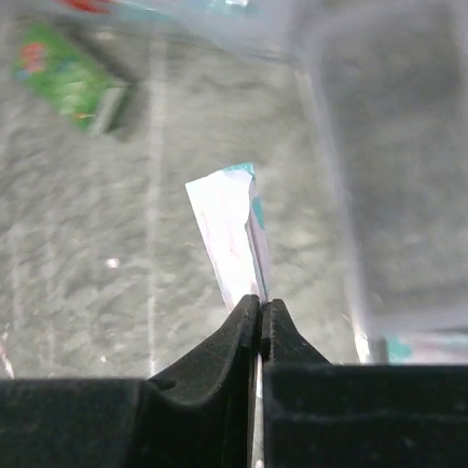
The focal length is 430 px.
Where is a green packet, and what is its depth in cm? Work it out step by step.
Pixel: (86, 94)
Opposite edges: (22, 45), (118, 115)
Apparent span = sqrt((118 - 22)**2 + (115 - 45)**2) = 119 px
Real span ~ 6.1 cm
Depth = focal length * real span / apparent span = 430 * 6.1 / 119 = 22.0 cm
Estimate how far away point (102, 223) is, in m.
0.260
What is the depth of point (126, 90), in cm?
23.4
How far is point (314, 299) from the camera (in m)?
0.235
